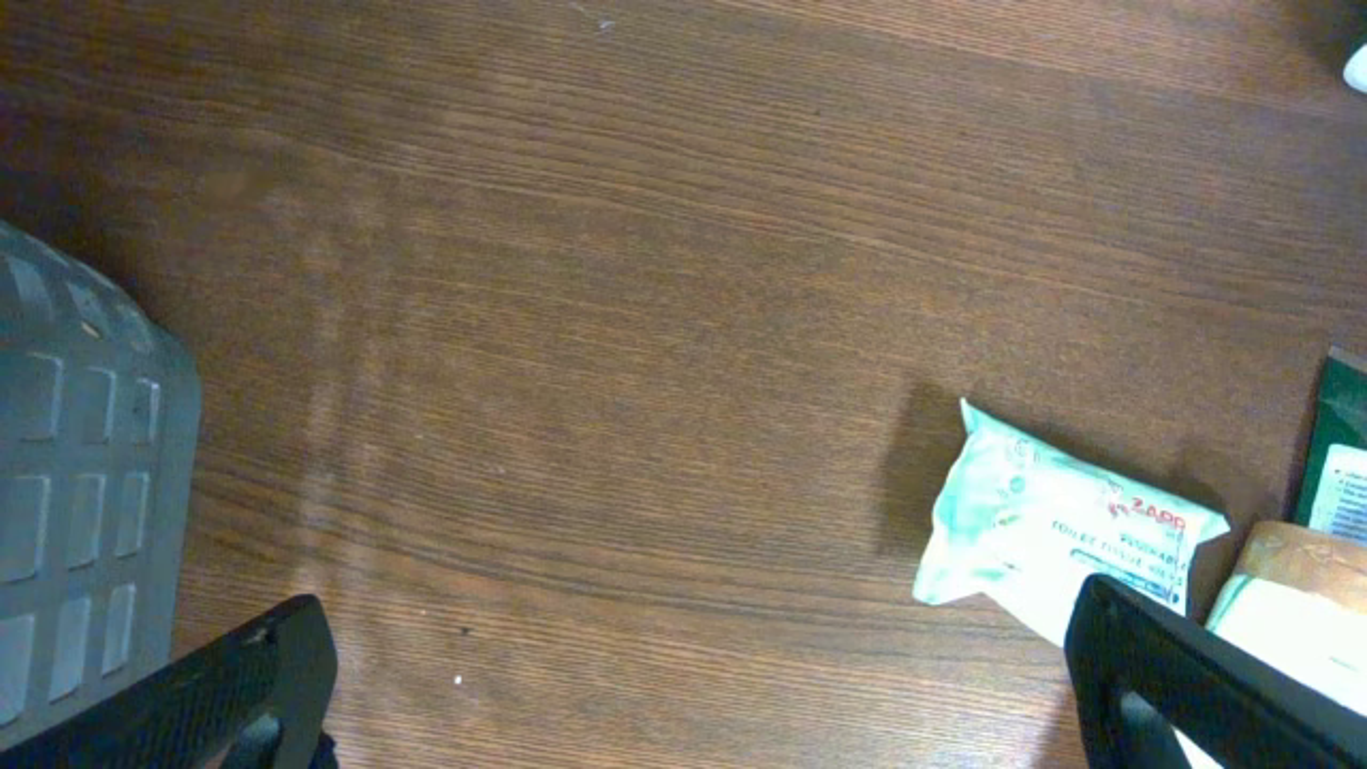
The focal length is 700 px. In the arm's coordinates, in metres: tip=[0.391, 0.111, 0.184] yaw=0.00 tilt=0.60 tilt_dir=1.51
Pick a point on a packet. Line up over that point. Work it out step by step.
Packet: at (1047, 522)
Going straight down, the gripper lands at: (661, 535)
Offset right in the image ≈ 0.148 m
Offset up in the image ≈ 0.008 m
Image right, in the arm's axes = (cos(yaw), sin(yaw)) = (cos(0.00), sin(0.00)) = (1.000, 0.000)
Image up, in the arm's axes = (-sin(yaw), cos(yaw)) = (0.000, 1.000)
Move = offset right * image right + offset up * image up = 0.148 * (1.000, 0.000) + 0.008 * (0.000, 1.000) = (0.148, 0.008) m
Goal = tip + move = (0.391, 0.111) + (0.148, 0.008) = (0.539, 0.119) m
Length of the move = sqrt(0.148^2 + 0.008^2) = 0.148 m
Lined up before moving (within 0.02 m)? 0.148 >= 0.02, so no
